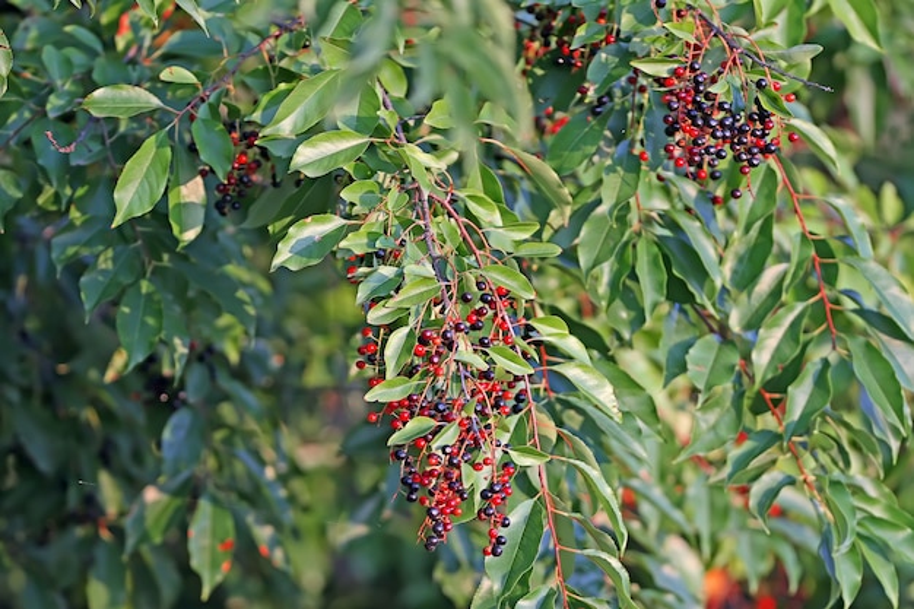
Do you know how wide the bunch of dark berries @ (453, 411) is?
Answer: Approximately 0.12 meters
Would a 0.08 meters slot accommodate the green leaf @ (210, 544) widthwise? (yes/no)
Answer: Yes
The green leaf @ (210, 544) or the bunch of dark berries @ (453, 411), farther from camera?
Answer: The green leaf
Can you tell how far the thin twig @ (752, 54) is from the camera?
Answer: Approximately 1.41 meters
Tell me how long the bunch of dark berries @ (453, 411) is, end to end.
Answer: Approximately 0.19 meters
